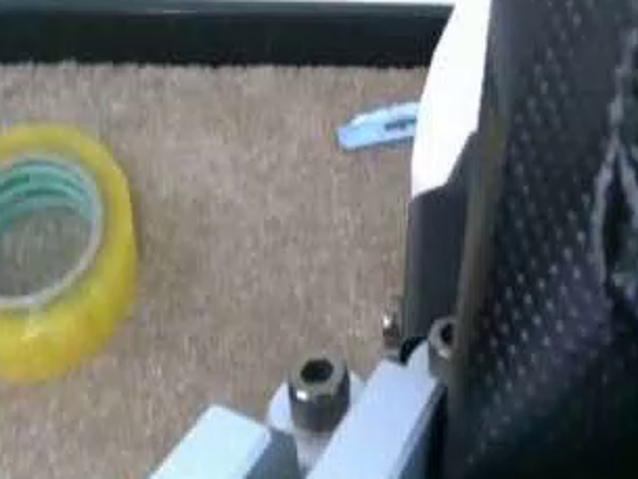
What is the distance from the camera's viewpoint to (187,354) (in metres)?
0.486

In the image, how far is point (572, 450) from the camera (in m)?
0.074

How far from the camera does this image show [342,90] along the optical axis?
1.925 ft

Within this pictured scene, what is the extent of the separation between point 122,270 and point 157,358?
0.163ft

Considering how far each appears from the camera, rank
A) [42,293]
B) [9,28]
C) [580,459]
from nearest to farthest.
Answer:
[580,459], [42,293], [9,28]

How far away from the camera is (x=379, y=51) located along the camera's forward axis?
584 millimetres

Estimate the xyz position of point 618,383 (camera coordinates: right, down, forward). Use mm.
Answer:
(33, 12, 71)

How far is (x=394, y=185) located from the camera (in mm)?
553

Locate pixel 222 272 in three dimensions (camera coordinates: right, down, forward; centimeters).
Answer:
(-6.6, 1.8, 51.2)

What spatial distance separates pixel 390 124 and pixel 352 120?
3.2 centimetres

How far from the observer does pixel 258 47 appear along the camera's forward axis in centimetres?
57.2

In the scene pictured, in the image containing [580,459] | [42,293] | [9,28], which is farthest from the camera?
[9,28]

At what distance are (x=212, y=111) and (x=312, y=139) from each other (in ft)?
0.267

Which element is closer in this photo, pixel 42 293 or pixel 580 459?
pixel 580 459

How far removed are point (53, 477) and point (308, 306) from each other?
0.175 metres

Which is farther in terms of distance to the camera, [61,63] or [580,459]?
[61,63]

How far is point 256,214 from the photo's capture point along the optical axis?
53.4 cm

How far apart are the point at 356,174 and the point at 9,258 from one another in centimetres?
24.7

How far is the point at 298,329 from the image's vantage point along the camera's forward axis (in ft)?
1.632

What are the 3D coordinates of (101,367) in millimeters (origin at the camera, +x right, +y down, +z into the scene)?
(-138, 61, 480)

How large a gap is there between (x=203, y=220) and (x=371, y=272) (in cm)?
12.8

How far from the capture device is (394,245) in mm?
527
